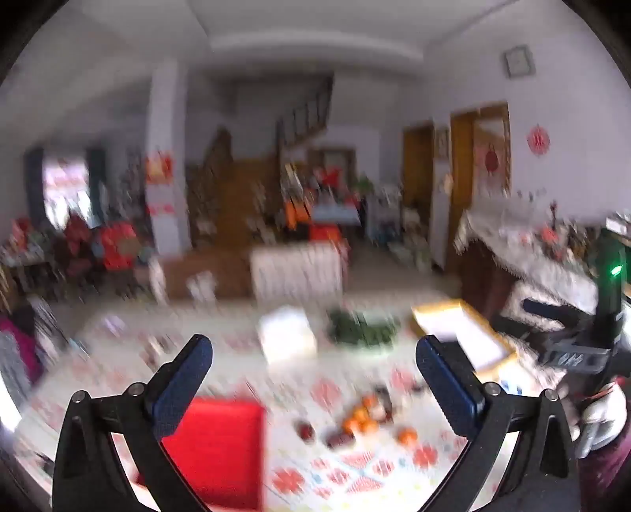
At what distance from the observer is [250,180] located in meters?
3.911

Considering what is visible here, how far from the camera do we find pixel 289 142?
178.33 inches

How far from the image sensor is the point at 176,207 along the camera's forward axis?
7.777ft

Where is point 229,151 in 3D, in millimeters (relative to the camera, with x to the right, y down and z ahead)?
(-1785, -2398, 4456)

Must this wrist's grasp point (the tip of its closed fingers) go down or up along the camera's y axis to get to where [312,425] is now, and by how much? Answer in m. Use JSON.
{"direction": "down", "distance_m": 0.280}

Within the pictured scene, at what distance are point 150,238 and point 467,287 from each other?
3.371 m

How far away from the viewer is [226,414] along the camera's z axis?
0.410 m

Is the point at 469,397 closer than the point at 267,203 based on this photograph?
Yes

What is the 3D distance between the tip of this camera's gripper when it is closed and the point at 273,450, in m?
0.378

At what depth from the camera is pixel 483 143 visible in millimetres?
2190

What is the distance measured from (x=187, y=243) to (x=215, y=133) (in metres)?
2.977

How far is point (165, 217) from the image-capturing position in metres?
2.317

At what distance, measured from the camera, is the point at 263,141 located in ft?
14.734

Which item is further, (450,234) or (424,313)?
(450,234)

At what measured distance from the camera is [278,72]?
302.8 cm

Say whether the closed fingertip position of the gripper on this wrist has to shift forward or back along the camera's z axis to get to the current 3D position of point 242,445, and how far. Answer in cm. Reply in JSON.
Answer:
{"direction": "forward", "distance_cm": 21.5}

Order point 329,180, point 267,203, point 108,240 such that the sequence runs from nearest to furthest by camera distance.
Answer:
point 108,240
point 329,180
point 267,203

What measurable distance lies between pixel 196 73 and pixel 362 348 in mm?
4121

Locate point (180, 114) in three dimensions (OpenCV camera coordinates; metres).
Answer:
(-1.585, -1.791, 2.126)

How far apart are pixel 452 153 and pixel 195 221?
12.098ft

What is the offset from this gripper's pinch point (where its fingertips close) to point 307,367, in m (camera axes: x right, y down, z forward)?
(-0.018, 0.219, 0.438)

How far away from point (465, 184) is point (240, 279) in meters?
2.803

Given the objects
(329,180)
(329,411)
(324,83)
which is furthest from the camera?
(324,83)

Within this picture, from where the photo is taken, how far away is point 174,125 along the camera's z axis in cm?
206.7

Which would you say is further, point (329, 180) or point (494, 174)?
point (329, 180)

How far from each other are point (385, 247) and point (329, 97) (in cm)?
309.9

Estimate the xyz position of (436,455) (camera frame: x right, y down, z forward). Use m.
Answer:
(0.224, 0.350, 0.301)
